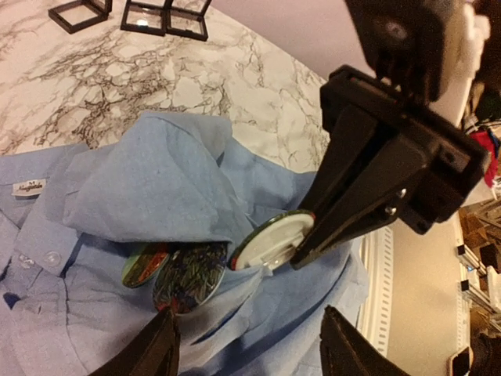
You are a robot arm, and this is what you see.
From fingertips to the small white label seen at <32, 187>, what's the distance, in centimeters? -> approximately 21.4 centimeters
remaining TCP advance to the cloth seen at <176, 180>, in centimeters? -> approximately 4.8 centimeters
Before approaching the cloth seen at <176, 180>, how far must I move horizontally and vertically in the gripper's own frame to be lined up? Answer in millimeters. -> 34 millimeters to the left; 38 millimeters up
